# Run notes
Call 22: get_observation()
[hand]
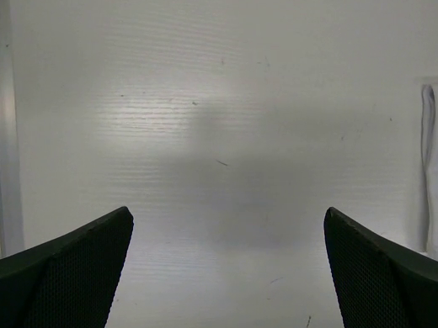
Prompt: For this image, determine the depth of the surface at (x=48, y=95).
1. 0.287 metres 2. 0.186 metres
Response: 1

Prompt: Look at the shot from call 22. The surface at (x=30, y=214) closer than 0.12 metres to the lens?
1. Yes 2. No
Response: 2

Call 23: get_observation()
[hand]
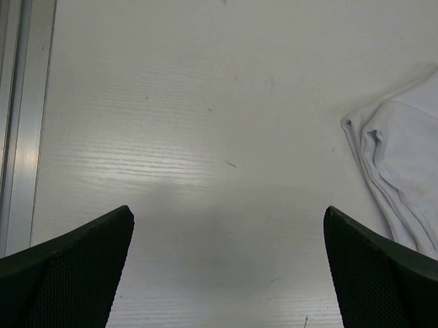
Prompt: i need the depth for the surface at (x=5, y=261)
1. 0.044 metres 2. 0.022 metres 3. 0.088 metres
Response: 3

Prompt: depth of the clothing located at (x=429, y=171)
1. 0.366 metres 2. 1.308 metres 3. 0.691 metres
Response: 1

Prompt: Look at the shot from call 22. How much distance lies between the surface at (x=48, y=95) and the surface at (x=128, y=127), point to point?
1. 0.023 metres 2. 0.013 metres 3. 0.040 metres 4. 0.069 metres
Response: 4

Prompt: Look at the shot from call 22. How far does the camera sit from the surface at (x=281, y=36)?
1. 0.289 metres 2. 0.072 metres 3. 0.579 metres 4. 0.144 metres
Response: 1

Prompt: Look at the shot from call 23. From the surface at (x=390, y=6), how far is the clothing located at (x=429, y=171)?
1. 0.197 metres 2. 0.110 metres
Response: 1

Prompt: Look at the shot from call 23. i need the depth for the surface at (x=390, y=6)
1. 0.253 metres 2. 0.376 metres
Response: 2

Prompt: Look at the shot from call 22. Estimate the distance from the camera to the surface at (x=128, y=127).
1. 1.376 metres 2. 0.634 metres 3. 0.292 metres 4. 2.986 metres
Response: 3

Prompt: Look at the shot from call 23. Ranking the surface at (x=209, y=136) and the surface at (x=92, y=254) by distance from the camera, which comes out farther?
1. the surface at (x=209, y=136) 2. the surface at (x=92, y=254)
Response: 1

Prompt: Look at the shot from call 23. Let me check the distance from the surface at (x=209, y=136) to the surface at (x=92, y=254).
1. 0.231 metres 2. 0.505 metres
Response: 1

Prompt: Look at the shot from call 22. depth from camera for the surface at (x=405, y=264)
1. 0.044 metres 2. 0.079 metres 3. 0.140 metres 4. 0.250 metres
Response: 2

